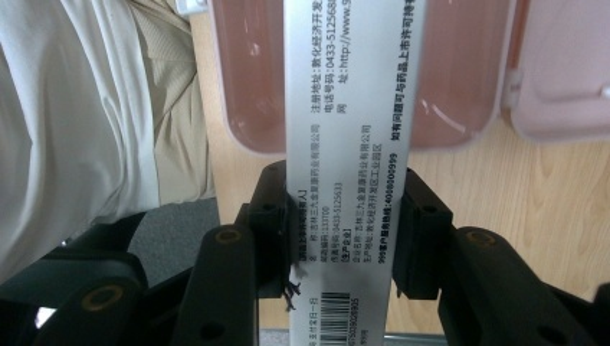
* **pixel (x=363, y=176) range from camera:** 78 millimetres.
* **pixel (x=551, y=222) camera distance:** 339 millimetres.
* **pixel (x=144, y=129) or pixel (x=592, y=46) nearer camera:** Pixel (x=592, y=46).
